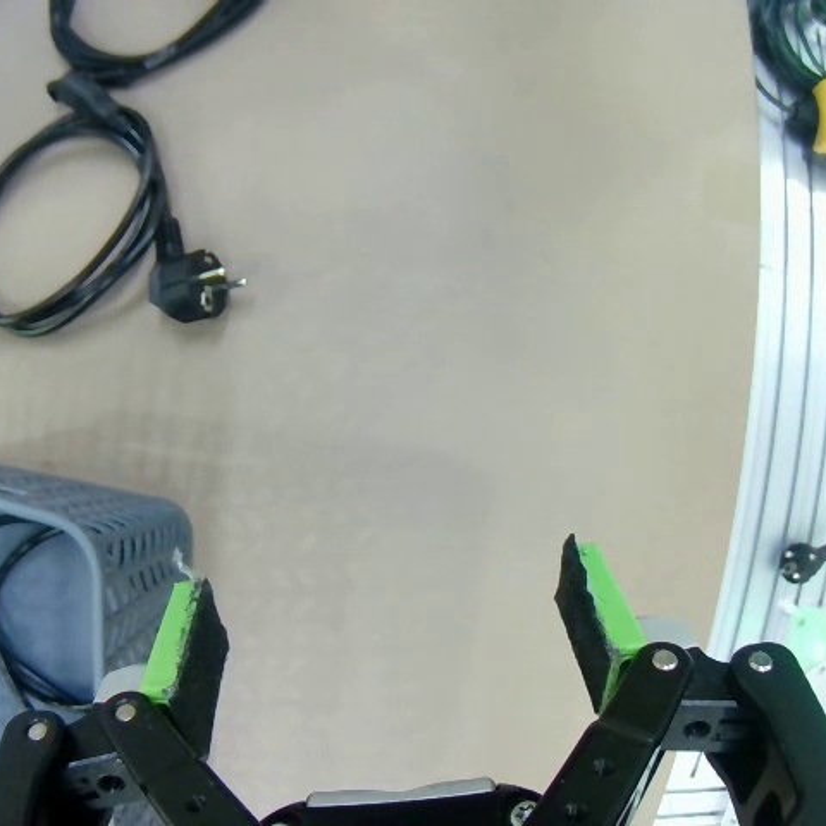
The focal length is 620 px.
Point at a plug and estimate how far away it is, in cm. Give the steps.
Pixel: (190, 284)
Edges: (169, 314), (214, 257)
Size in pixels = √((214 − 169)² + (314 − 257)²) = 73 px
Physical size ≈ 3.8 cm
Distance = focal length × physical size / size in pixels = 620 × 3.8 / 73 = 32.3 cm
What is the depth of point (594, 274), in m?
0.329
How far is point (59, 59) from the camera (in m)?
0.339
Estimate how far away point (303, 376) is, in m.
0.335
